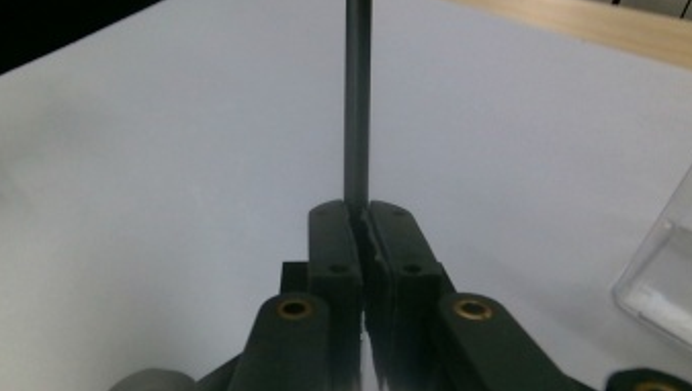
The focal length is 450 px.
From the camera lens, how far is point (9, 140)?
1.111ft

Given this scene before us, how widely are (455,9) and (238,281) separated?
0.990 feet

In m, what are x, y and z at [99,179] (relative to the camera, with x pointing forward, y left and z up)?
(0.292, 0.168, 0.011)

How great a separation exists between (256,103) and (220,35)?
5.05 inches

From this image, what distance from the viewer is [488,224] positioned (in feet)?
0.756

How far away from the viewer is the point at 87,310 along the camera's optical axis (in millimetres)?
221

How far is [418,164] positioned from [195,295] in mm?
145

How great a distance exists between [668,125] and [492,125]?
0.093m

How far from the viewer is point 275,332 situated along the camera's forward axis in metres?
0.063

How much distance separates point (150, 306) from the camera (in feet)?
0.717

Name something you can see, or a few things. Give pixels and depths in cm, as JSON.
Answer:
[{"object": "slim rod", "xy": [355, 80], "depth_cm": 8.7}]

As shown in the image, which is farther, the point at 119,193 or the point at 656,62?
the point at 656,62

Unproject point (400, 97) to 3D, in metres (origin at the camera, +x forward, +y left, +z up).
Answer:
(0.314, -0.037, 0.068)

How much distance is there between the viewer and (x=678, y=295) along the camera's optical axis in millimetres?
189

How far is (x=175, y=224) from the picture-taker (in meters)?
0.255

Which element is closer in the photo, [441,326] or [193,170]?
[441,326]

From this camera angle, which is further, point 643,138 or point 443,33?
point 443,33

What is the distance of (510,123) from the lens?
0.281 m
